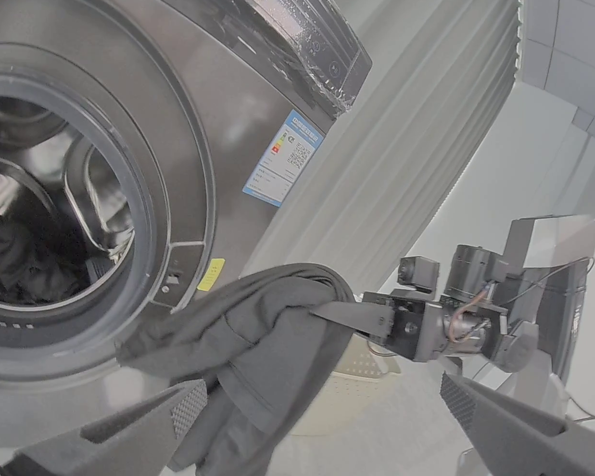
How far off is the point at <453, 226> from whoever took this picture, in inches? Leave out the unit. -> 85.3
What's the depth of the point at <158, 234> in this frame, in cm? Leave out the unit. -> 26.2
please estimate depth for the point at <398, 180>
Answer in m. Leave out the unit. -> 1.419
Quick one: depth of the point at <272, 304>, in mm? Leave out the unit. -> 193
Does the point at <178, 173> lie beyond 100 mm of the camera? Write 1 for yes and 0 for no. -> 1
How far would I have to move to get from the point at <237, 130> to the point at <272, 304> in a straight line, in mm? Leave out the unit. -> 175
